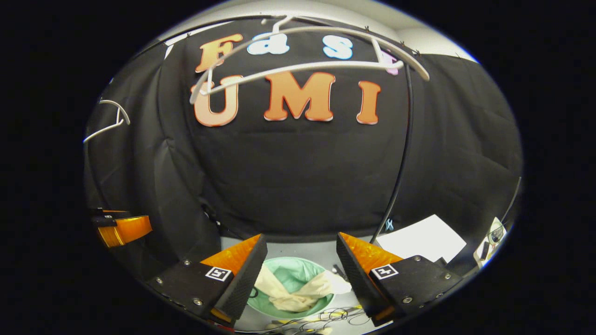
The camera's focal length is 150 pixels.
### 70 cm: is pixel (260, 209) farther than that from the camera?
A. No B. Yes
B

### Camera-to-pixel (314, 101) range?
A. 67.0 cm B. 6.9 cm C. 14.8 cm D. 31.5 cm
A

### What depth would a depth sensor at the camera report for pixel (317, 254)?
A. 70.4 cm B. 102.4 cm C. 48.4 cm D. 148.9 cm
B

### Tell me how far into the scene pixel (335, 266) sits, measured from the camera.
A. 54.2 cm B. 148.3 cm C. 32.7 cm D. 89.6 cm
D

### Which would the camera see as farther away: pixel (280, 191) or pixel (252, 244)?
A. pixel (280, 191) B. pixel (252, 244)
A

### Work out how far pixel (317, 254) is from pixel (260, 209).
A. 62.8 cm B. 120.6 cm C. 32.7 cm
A

